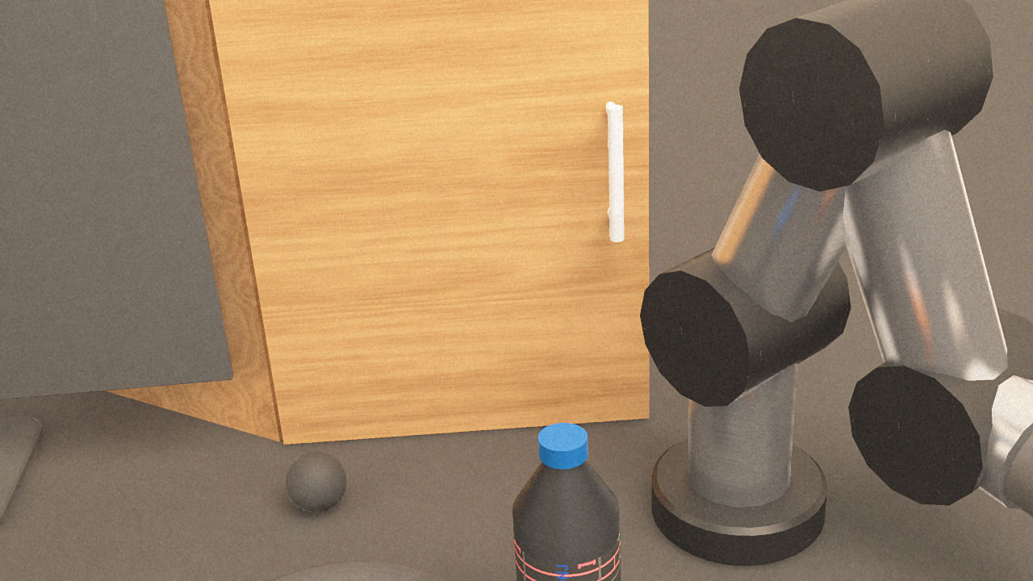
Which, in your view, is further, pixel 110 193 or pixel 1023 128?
pixel 1023 128

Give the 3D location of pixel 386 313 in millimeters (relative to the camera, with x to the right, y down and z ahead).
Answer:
(-105, 19, 1010)

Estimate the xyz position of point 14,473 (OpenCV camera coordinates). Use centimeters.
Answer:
(-41.8, 15.2, 103.5)

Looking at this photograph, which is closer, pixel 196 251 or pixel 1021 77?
pixel 196 251

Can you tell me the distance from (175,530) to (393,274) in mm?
263

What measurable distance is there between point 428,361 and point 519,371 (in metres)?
0.076

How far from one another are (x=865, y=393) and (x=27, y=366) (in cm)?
64.4

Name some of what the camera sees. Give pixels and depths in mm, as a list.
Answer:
- bottle [566,515]: 747 mm

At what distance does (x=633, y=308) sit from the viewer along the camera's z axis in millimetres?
1020

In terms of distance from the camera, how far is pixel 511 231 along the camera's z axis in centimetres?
98.2

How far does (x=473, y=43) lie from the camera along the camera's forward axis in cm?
90.9

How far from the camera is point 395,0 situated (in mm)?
892

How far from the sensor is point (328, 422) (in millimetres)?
1056

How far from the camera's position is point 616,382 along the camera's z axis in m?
1.052

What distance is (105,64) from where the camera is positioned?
885 millimetres

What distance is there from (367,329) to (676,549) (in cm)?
30.4

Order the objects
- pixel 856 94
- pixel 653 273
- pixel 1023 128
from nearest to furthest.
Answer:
pixel 856 94
pixel 653 273
pixel 1023 128

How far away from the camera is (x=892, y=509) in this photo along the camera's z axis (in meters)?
0.950
